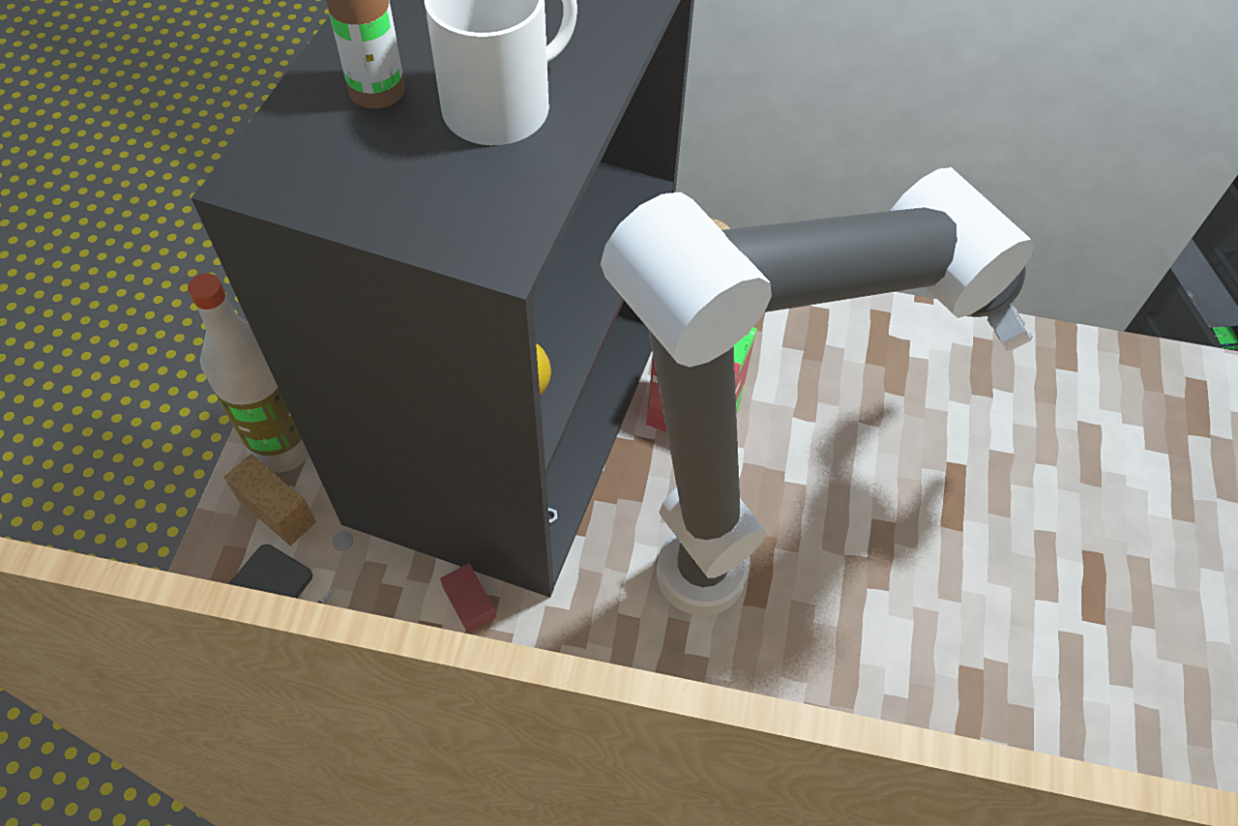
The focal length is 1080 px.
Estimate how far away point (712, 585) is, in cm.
115.4
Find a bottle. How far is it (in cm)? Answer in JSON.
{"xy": [245, 380], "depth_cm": 109.2}
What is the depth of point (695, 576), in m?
1.136
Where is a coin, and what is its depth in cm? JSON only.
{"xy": [342, 541], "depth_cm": 120.8}
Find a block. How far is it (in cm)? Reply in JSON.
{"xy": [468, 598], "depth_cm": 114.9}
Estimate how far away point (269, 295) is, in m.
0.838
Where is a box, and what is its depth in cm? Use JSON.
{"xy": [270, 499], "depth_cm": 116.9}
